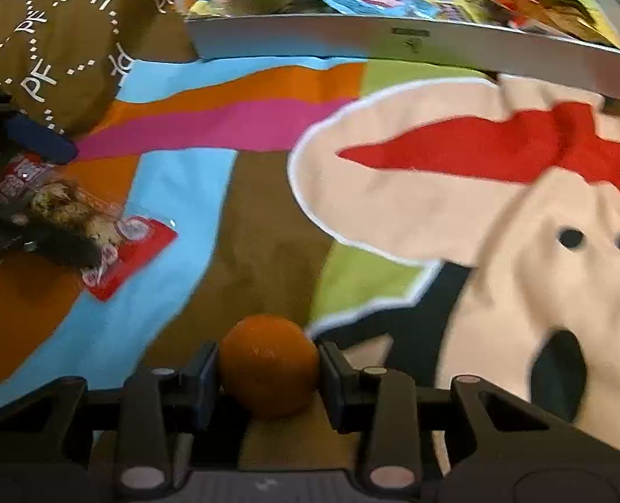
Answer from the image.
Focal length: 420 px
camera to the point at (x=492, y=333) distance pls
The point at (x=492, y=333) sits 16.8 centimeters from the camera.
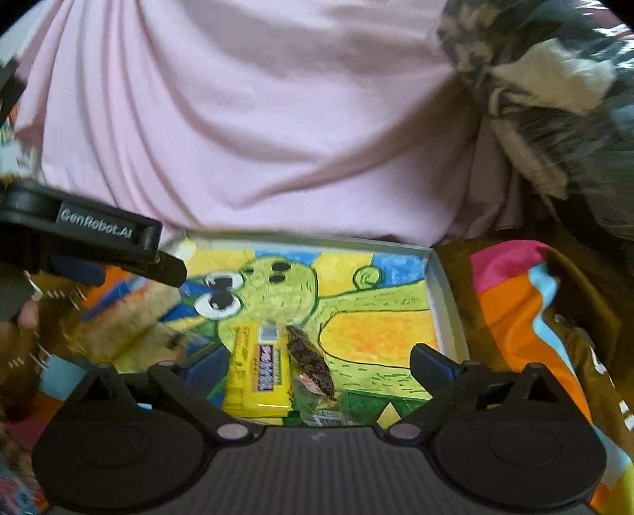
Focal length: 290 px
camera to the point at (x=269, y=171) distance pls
The point at (x=269, y=171) sits 37.0 centimeters from the camera.
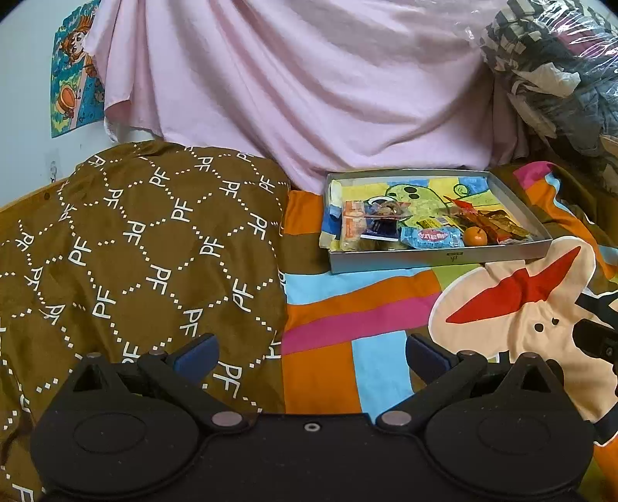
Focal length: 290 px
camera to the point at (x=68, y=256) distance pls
The point at (x=68, y=256) sits 23.6 centimeters from the camera.
